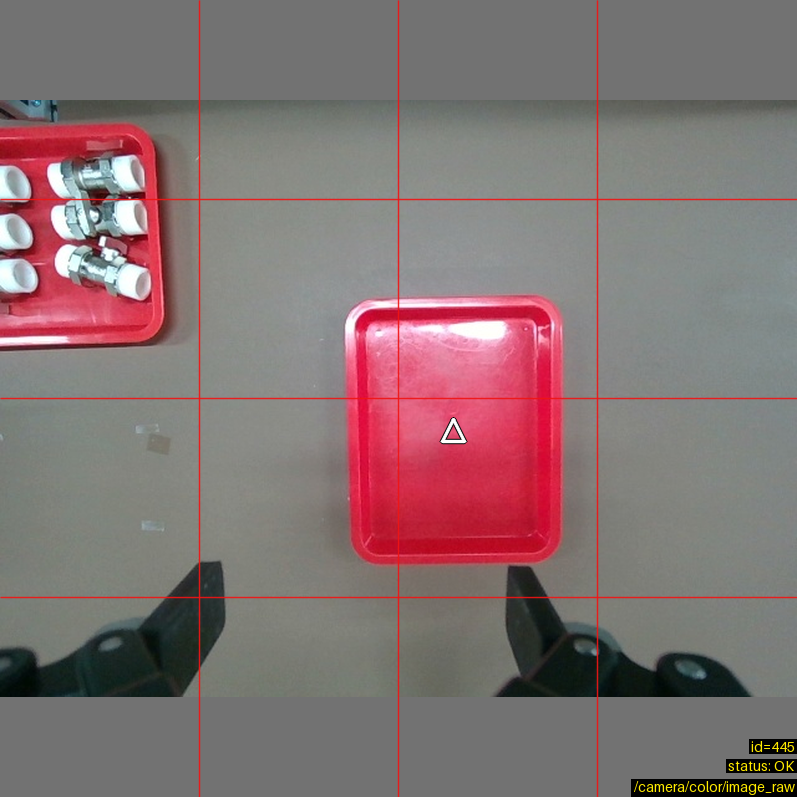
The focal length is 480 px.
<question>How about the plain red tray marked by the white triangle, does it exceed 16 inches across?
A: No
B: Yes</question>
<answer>A</answer>
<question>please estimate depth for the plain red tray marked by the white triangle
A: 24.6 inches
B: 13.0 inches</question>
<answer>A</answer>
